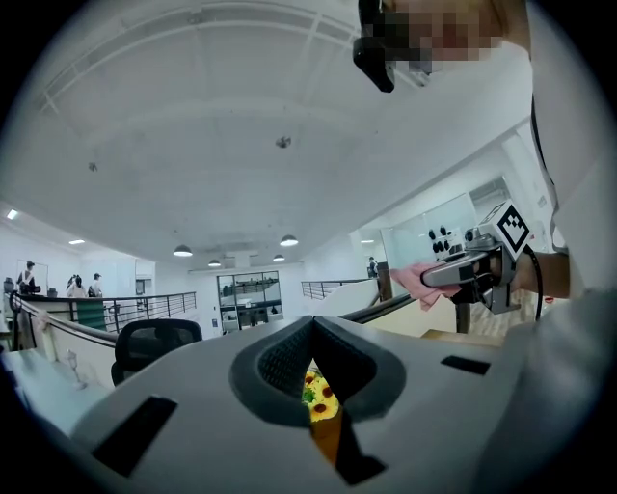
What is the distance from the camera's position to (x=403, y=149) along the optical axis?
5.688ft

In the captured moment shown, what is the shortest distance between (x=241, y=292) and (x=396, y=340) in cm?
691.2

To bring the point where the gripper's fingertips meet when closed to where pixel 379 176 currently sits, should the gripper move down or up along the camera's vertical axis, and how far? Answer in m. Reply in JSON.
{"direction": "up", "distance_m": 1.256}

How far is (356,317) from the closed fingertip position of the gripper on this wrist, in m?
0.680

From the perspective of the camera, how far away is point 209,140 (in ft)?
5.930

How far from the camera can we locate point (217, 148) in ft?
6.540

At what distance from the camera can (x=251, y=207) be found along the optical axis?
12.347ft

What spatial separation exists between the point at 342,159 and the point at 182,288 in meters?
6.732

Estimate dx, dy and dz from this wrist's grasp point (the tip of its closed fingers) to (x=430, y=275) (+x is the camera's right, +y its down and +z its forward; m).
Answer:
(0.167, -0.009, 0.067)

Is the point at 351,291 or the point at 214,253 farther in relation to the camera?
the point at 214,253

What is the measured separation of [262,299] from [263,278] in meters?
0.950

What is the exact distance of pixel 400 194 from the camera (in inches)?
77.53

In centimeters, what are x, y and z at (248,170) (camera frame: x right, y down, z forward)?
(-129.0, -153.7, 264.7)

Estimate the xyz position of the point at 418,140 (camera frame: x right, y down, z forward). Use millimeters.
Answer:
(1498, -1466, 1486)

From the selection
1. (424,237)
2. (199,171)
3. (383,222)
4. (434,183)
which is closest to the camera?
(434,183)

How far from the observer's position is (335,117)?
187.6 cm

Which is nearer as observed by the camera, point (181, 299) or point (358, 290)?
point (358, 290)

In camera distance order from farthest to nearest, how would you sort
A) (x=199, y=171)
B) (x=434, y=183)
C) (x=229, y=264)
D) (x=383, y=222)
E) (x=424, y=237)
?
1. (x=229, y=264)
2. (x=383, y=222)
3. (x=424, y=237)
4. (x=199, y=171)
5. (x=434, y=183)

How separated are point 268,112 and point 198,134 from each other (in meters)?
1.194

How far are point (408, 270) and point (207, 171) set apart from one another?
135.83 inches

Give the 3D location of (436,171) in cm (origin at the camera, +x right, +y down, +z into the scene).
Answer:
(159.2, -94.7, 139.5)

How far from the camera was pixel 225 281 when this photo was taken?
19.028 feet

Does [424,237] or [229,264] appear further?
[229,264]

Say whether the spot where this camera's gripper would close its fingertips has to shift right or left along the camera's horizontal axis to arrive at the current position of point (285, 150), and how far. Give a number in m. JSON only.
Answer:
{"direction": "left", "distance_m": 0.482}

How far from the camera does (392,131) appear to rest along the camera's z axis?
181.1 cm

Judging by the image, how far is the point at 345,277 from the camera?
388.3cm

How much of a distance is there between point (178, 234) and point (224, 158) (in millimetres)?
3303
